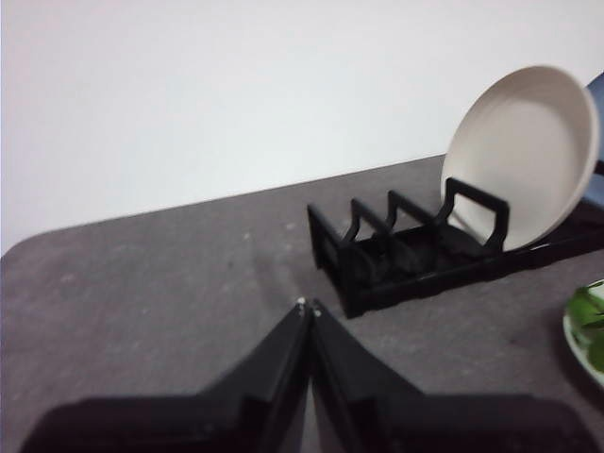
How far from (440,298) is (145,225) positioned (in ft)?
1.59

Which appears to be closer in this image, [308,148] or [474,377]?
[474,377]

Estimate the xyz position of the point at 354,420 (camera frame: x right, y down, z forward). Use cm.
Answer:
(0.7, 3.1, 6.9)

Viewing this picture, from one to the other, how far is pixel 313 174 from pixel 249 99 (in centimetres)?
17.9

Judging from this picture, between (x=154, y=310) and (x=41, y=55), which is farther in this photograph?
(x=41, y=55)

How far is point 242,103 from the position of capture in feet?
2.37

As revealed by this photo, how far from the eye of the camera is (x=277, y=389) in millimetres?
81

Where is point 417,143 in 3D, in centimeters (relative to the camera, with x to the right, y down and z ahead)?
(21.3, -16.3, 84.1)

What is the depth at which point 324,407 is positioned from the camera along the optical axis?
0.10 m

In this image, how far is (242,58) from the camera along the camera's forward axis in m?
0.69

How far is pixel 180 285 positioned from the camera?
500 millimetres

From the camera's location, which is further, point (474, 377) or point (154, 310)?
point (154, 310)

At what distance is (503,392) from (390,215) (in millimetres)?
245

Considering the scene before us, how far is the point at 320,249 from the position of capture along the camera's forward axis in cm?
48.8

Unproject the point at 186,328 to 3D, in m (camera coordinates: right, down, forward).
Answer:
(-0.120, 0.100, 0.421)

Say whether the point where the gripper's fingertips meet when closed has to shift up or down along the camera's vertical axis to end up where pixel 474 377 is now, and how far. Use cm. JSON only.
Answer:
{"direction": "down", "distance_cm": 8.6}

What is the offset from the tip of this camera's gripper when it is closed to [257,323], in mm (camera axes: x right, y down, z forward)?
(-50, 66, 283)

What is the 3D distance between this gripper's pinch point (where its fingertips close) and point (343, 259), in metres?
0.26

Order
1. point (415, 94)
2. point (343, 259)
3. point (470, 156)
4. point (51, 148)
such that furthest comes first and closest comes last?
point (415, 94)
point (51, 148)
point (470, 156)
point (343, 259)

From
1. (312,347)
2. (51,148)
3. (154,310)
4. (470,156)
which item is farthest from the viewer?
(51,148)

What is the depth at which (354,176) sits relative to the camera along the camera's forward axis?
796 millimetres

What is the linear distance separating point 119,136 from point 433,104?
1.839 ft

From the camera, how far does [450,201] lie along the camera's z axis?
1.656 ft

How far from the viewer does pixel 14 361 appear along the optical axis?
16.01 inches

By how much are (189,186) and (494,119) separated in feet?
1.64

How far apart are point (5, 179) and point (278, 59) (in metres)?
0.48

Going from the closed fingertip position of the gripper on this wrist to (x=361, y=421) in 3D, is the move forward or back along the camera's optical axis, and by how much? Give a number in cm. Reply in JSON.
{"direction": "back", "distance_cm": 6.9}
